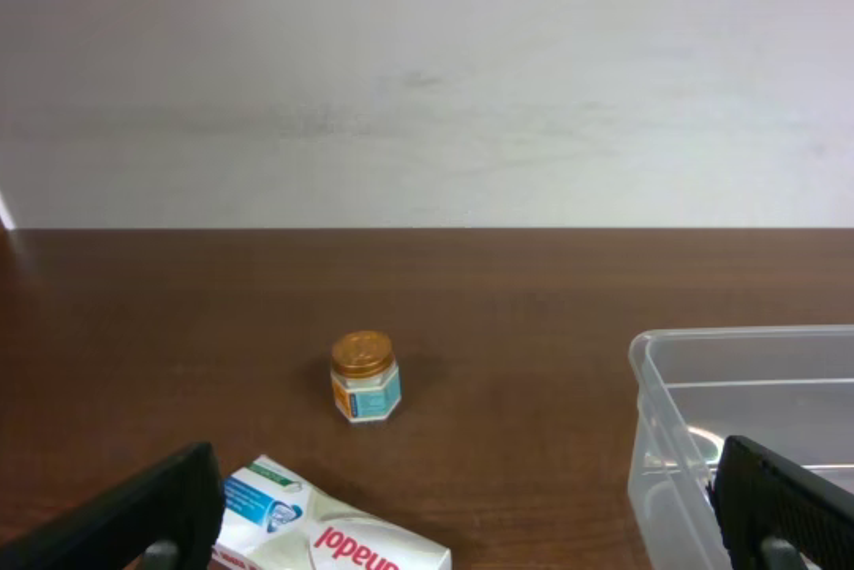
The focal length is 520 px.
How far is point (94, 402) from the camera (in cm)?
36.1
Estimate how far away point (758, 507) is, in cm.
8.2
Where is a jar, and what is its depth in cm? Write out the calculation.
Location: (364, 364)
Edges: (365, 331), (365, 421)
Size in pixels = 421 - 331 = 90 px
True size ≈ 5.9 cm
Depth = focal length × true size / size in pixels = 520 × 5.9 / 90 = 34.1 cm
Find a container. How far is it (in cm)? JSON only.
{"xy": [853, 396], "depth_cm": 28.9}
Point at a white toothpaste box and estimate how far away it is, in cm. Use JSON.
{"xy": [293, 529], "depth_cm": 23.9}
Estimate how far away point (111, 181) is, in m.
0.60
